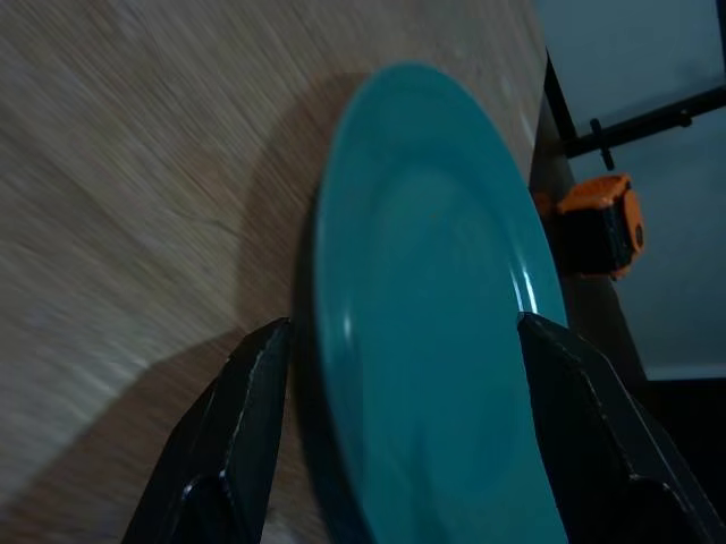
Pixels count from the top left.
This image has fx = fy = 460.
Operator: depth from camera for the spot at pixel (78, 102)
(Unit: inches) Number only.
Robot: 3.3
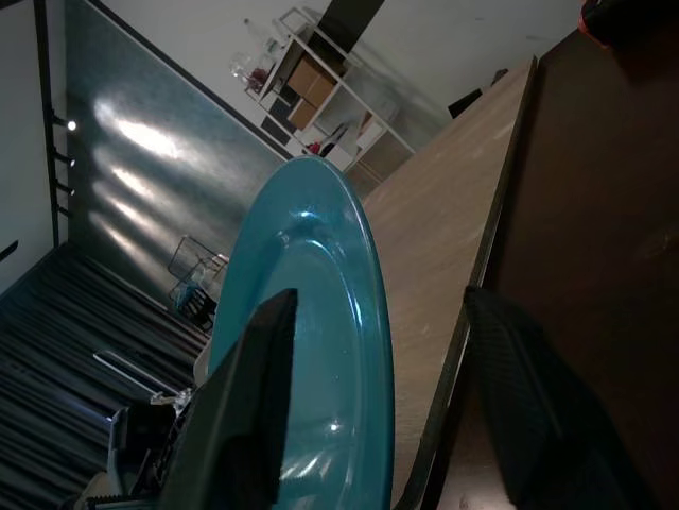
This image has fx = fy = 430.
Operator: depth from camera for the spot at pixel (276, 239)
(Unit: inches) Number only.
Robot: 9.5
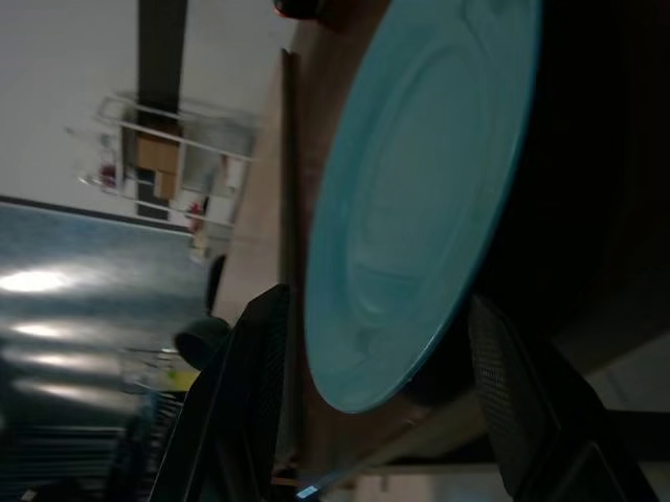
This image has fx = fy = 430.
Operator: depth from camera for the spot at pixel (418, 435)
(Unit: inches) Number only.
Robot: 6.5
